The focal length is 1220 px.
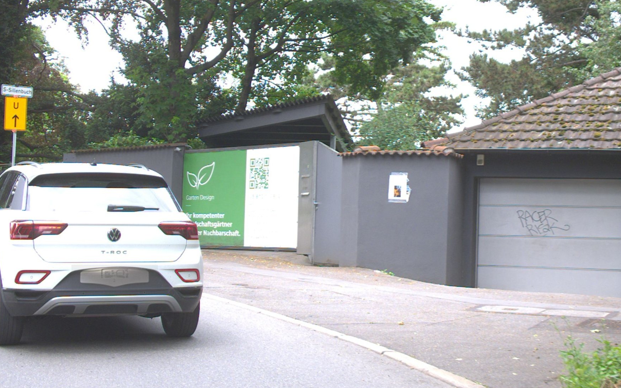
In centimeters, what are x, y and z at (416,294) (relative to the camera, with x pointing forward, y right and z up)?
(1591, 138, -130)

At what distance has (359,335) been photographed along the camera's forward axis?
36.8 feet

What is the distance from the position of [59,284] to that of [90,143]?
2278cm

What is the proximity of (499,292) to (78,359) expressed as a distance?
8.59 meters

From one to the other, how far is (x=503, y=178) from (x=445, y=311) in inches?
249

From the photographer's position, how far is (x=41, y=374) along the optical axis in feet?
29.8

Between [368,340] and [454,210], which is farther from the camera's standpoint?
[454,210]

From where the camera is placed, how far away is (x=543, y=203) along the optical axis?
19995 mm

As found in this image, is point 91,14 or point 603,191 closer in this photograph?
point 603,191

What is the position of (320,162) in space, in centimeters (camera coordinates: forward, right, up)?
(2172, 17, 57)

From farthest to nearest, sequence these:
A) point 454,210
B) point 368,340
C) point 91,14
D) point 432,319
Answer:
point 91,14
point 454,210
point 432,319
point 368,340

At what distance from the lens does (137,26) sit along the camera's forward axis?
39.6 meters

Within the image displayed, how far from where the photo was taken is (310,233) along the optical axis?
71.4 ft

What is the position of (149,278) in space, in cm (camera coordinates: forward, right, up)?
(955, -126, -66)

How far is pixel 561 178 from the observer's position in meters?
19.6

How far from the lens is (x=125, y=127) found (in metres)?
32.0

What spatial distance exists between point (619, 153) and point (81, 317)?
11.5 meters

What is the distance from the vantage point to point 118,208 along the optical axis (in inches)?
382

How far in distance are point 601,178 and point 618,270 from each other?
1493 millimetres

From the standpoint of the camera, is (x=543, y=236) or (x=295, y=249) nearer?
(x=543, y=236)

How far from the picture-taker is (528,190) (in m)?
20.1

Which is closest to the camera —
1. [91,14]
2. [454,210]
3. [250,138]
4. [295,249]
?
[454,210]

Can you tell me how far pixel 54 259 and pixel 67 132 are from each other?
29425 mm
